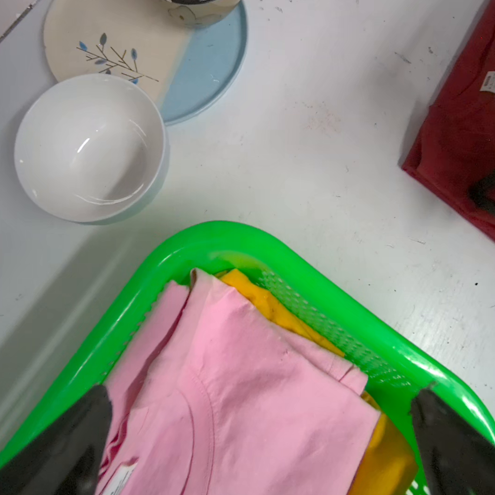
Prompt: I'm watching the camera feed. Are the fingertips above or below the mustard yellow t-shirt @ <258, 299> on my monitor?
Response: The fingertips appear below the mustard yellow t-shirt @ <258, 299> in the image.

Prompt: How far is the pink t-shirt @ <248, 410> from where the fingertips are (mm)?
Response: I'd put it at 159 millimetres.

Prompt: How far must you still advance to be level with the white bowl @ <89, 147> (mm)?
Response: The white bowl @ <89, 147> is 222 millimetres ahead.

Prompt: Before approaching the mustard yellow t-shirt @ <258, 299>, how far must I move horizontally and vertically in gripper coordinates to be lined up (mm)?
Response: Move 6 millimetres to the left and 77 millimetres down.

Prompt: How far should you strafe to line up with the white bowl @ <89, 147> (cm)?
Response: 16 centimetres to the left, approximately.

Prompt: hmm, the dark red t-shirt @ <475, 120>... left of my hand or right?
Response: Easy: right.

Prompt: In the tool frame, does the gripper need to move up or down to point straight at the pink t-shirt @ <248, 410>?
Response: To aim directly at the pink t-shirt @ <248, 410>, the end effector must shift, in its own frame, down.

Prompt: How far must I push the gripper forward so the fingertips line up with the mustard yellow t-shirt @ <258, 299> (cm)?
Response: 14 centimetres.

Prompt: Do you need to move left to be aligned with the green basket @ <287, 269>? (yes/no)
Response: no

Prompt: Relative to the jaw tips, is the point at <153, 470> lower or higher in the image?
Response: The point at <153, 470> is lower in the image.

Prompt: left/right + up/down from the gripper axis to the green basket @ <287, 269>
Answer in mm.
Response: The alignment correction needed for the green basket @ <287, 269> in the gripper frame is 14 millimetres to the right and 30 millimetres down.

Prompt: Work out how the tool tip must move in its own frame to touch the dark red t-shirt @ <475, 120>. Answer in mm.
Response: Using the gripper's own axes, the move from the fingertips to the dark red t-shirt @ <475, 120> is 219 millimetres to the right, 32 millimetres up and 274 millimetres forward.

